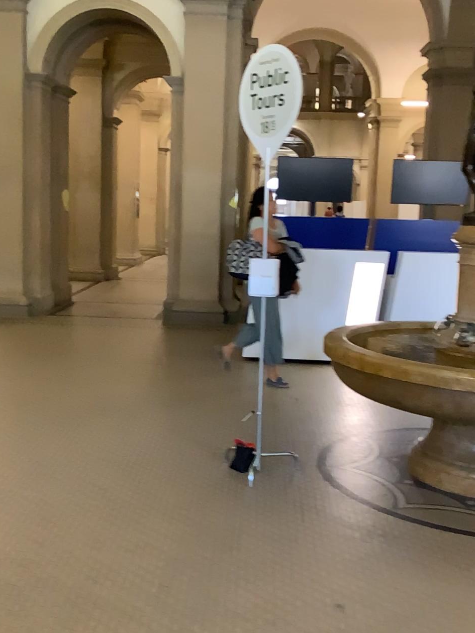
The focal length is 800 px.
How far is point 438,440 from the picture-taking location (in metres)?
4.72

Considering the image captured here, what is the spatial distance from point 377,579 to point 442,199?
7.76ft

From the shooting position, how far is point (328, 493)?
14.5 feet

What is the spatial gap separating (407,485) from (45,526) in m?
1.98

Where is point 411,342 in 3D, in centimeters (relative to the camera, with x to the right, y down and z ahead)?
(101, 15, 469)

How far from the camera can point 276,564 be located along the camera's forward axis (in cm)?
356

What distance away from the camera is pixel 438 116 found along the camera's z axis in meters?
4.96

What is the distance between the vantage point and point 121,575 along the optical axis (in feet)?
11.1

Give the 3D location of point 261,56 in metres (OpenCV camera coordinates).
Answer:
(0.14, -1.51, 4.60)

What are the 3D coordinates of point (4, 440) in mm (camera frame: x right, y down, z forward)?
(-1452, 772, 4998)

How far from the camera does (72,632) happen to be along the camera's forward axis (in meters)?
2.94

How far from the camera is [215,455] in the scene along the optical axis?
5.02m

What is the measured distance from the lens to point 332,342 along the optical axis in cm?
464

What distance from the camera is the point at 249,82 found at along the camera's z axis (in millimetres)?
4688
